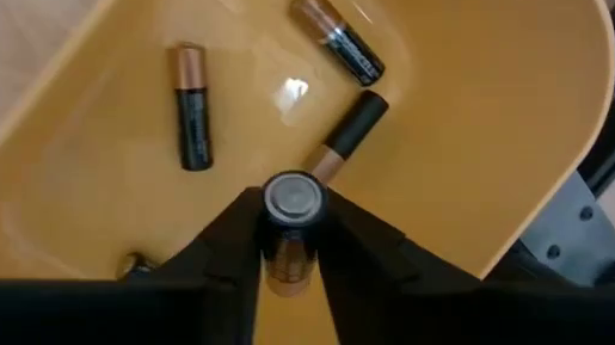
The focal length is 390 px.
<question>Would swinging the camera left bring the yellow tray at pixel x=490, y=118 closer to the middle of the image?</question>
<answer>no</answer>
<question>A puck slides from the yellow tray at pixel x=490, y=118 horizontally toward the right border of the image. Will it go over the image's central vertical line?</question>
<answer>no</answer>
